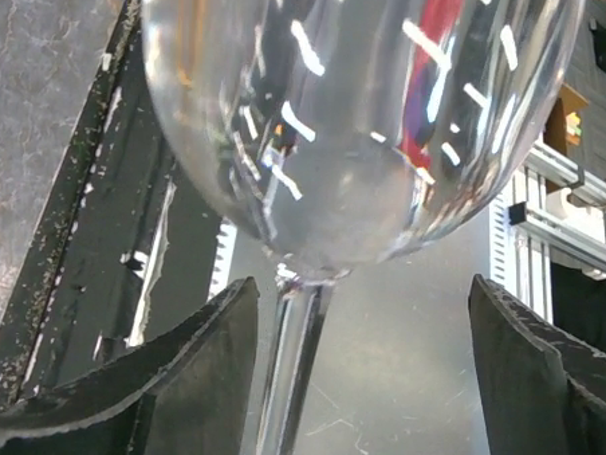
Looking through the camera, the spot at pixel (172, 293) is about four hundred seventy-eight millimetres away.
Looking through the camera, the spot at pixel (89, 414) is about seventy-one millimetres away.
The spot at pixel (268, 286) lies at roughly five hundred twenty-nine millimetres from the camera.
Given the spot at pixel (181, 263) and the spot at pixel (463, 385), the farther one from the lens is the spot at pixel (463, 385).
